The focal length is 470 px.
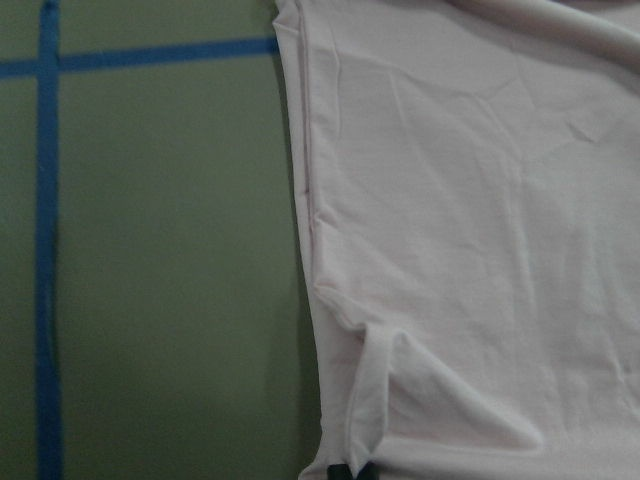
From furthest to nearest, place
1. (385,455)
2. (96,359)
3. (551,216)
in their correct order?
(551,216)
(96,359)
(385,455)

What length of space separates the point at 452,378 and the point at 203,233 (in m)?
0.130

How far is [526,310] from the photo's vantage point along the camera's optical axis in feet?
0.694

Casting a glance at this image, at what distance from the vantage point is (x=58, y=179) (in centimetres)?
22.9

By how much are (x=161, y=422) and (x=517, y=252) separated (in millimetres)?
177

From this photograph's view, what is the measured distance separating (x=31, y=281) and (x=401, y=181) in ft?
0.592

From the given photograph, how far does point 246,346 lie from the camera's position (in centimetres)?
20.7

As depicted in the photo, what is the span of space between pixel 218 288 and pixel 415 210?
10.0 centimetres

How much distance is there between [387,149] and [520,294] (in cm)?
9.4

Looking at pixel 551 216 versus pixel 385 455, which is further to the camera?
pixel 551 216

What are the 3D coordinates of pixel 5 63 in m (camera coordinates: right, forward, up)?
(-0.169, 0.248, 0.096)

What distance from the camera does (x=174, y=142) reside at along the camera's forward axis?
23.7cm

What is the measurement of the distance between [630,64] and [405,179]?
0.472ft

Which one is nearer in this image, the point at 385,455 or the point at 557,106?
the point at 385,455

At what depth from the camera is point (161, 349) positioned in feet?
0.675

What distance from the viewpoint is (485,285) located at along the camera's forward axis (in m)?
0.214

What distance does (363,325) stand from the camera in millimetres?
200

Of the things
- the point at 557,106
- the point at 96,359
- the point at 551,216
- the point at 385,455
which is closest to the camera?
the point at 385,455

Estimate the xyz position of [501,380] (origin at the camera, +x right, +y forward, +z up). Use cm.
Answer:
(7.9, 20.3, -6.0)

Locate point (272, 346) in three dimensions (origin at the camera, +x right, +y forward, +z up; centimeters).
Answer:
(-2.1, 20.7, -4.6)

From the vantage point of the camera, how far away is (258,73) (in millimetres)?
249

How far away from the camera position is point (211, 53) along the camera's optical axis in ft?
0.828
